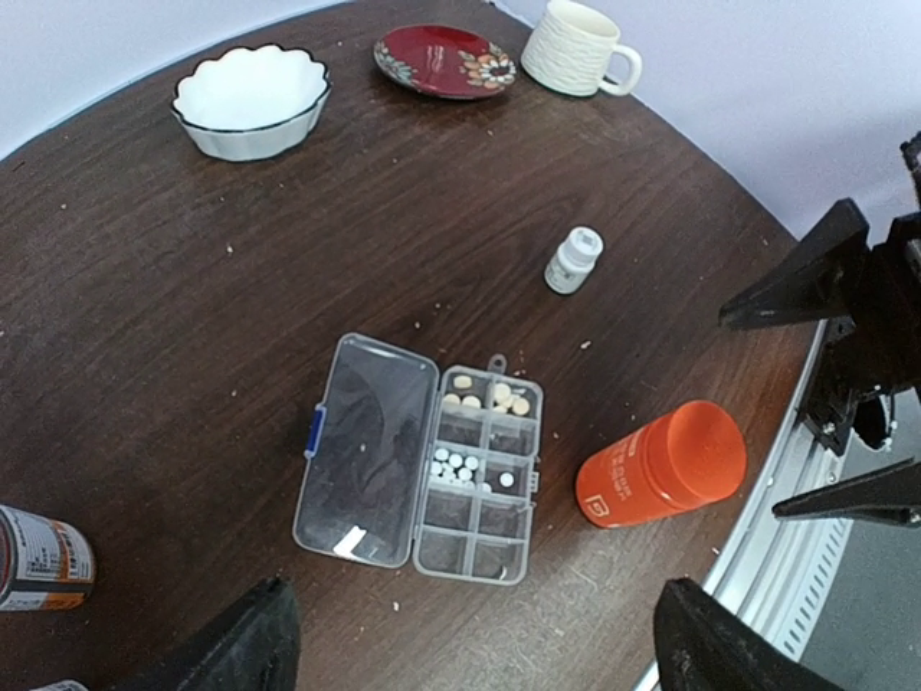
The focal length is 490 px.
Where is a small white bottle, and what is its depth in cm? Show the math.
Pixel: (570, 265)
Opposite edges: (557, 249), (590, 271)
Apparent size = sqrt((590 - 557)**2 + (271 - 249)**2) = 40 px
Real size ~ 2.9 cm
Distance = focal length * real size / apparent size = 490 * 2.9 / 40 = 35.5 cm
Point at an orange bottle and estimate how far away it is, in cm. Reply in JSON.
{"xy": [679, 464], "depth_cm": 20.9}
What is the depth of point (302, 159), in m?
0.369
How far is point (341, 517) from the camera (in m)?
0.248
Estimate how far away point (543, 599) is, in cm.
26.9
